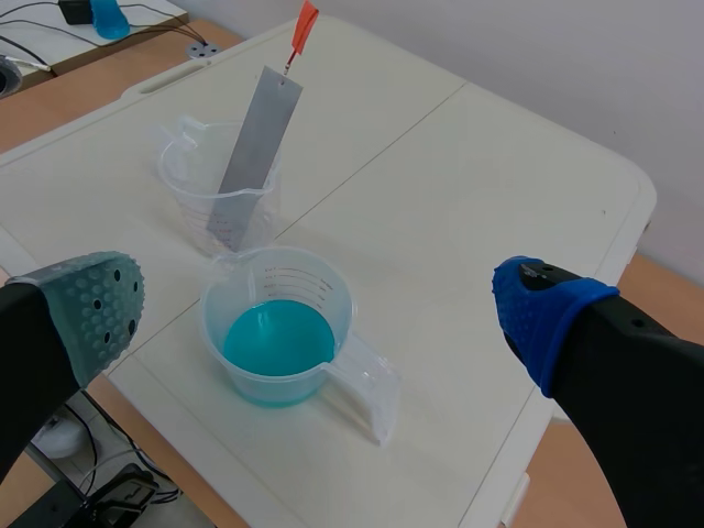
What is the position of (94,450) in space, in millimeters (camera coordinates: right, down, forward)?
(-640, 458, 1030)

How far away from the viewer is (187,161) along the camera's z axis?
0.352 metres

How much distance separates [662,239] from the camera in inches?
27.11

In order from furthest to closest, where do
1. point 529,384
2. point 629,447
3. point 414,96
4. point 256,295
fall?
1. point 414,96
2. point 529,384
3. point 256,295
4. point 629,447

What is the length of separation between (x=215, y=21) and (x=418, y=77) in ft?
2.278

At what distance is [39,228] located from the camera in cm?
37.6

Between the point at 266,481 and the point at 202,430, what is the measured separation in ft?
0.185

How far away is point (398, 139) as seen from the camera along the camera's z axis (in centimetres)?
49.5

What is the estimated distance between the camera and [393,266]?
39.3 centimetres

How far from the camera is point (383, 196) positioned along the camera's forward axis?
1.448 feet

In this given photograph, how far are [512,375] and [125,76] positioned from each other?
92.3 centimetres

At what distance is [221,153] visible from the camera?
0.367 metres

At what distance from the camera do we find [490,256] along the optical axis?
409 millimetres

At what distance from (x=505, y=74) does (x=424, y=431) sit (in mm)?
585

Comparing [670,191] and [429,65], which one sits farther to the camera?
[670,191]

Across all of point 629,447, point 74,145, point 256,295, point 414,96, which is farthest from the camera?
point 414,96

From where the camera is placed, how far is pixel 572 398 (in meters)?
0.088

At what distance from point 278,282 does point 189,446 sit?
0.125 m

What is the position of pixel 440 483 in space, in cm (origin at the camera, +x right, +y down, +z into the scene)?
(5.6, 15.2, 29.2)

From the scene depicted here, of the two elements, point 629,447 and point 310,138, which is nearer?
point 629,447

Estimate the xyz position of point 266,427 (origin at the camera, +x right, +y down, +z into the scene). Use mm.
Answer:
(-64, 116, 301)

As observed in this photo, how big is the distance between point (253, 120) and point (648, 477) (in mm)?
339
